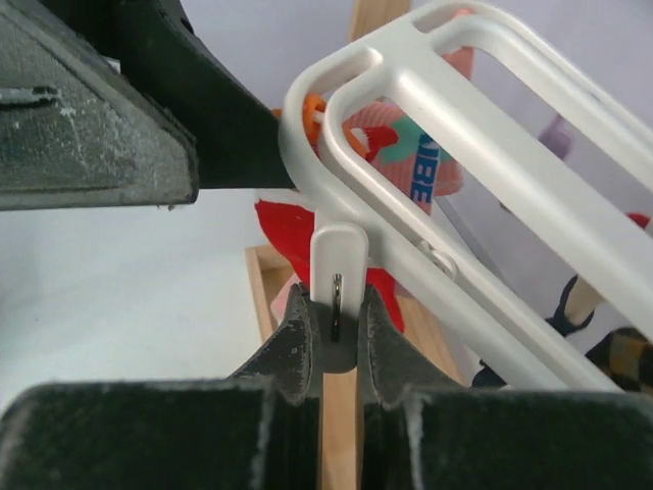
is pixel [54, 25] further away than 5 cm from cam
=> yes
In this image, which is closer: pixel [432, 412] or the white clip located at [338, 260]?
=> pixel [432, 412]
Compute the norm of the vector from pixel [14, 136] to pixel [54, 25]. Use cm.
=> 2.6 cm
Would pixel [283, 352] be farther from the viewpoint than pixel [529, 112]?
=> no
